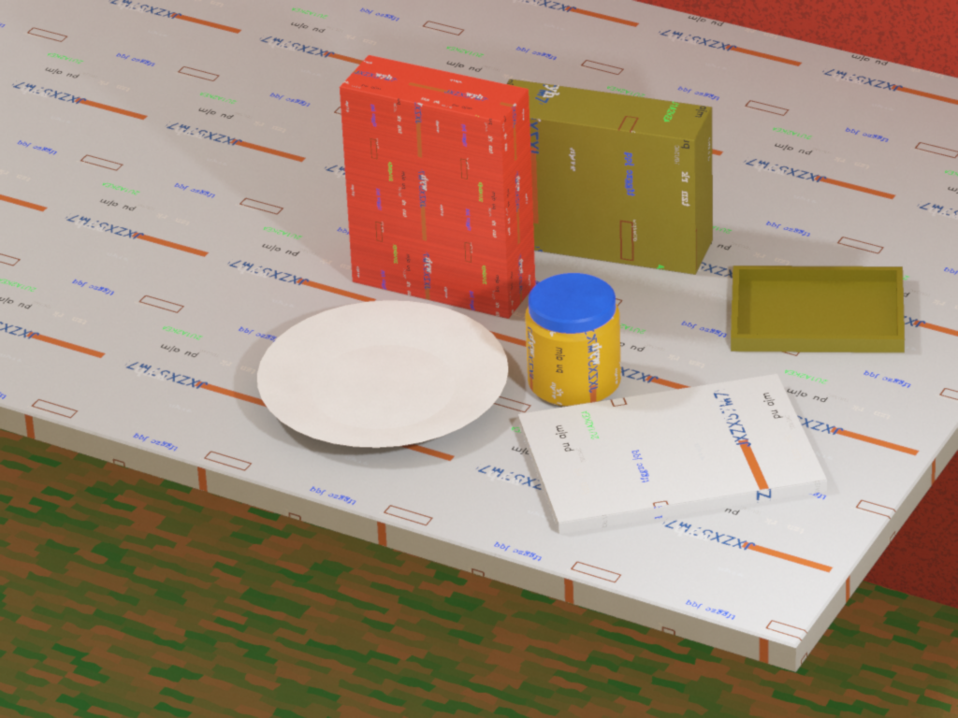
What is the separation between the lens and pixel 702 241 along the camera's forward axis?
3.953 meters

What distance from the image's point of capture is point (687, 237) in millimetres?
3927

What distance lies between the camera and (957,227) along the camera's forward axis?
3998 mm

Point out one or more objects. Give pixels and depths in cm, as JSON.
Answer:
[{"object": "tray", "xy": [818, 308], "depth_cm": 389.1}]

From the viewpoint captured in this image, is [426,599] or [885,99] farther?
[426,599]

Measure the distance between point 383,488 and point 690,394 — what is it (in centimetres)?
29.7

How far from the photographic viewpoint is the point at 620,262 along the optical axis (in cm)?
396.8

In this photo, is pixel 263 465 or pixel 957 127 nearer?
pixel 263 465

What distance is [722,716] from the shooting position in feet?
14.661

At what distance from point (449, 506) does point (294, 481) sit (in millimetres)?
144

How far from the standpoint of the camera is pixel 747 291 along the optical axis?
3919mm

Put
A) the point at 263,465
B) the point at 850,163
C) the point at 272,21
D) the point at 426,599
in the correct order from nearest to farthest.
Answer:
the point at 263,465 → the point at 850,163 → the point at 272,21 → the point at 426,599

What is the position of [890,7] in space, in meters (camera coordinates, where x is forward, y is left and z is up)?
(4.211, -0.413, 0.353)

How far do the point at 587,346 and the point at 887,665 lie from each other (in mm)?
925

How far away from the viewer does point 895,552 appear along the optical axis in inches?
181.15

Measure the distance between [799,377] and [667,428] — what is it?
15.3 cm

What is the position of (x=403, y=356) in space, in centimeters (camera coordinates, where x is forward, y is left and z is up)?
(385.2, 6.9, 0.2)

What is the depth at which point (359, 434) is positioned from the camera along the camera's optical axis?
374.7cm
